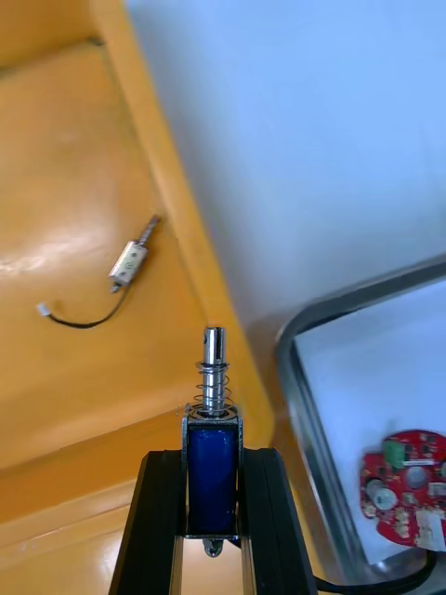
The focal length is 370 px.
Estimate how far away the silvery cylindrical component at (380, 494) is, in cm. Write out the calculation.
Actual size ≈ 1.5 cm
Edges: (373, 503), (387, 488)
Apparent size = sqrt((387 - 373)^2 + (503 - 488)^2) = 21 px
Depth = focal length * actual size / apparent size = 370 * 1.5 / 21 = 26.4 cm
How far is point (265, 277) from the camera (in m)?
0.272
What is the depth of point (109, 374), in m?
0.278
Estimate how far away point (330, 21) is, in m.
0.248
